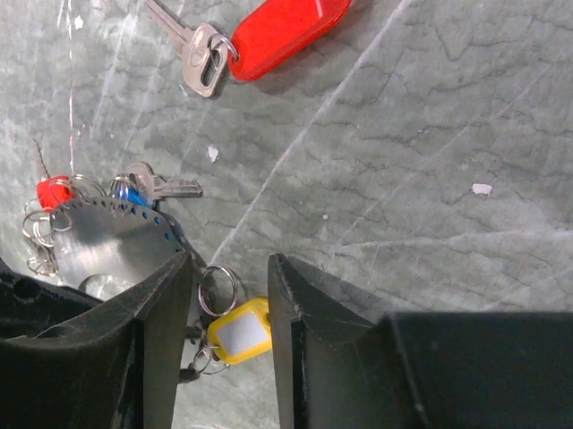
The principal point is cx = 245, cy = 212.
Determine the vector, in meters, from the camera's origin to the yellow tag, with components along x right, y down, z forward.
(-0.003, 0.055, 0.175)

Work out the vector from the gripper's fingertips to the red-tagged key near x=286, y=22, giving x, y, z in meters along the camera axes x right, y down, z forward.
(0.018, -0.076, -0.032)

